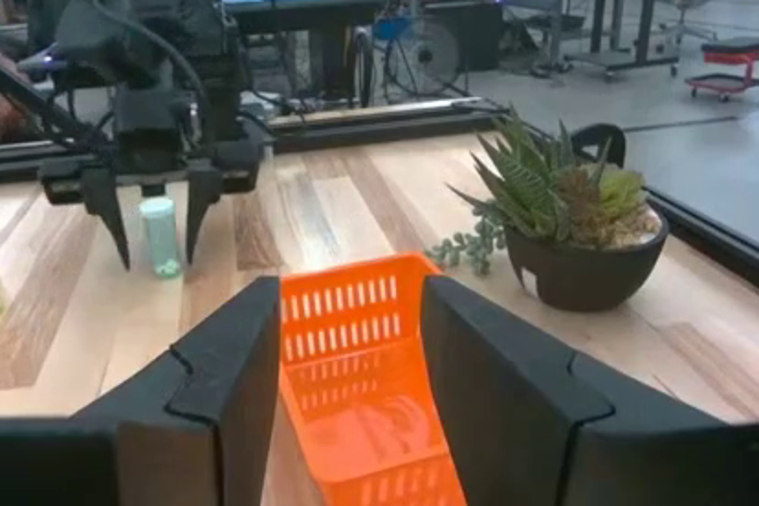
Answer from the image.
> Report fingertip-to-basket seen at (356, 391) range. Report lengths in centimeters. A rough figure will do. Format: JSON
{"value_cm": 25}
